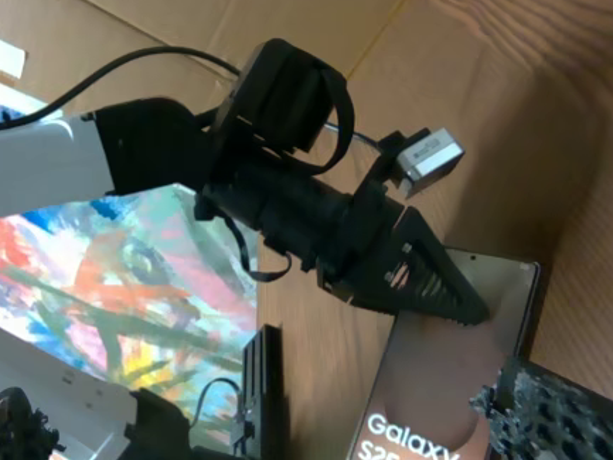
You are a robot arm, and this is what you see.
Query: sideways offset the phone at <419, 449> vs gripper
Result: Probably 4.3 in right.
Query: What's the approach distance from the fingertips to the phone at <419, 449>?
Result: Approximately 5.5 in.
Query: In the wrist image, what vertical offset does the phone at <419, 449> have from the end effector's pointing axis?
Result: That's 6.8 in down, gripper frame.
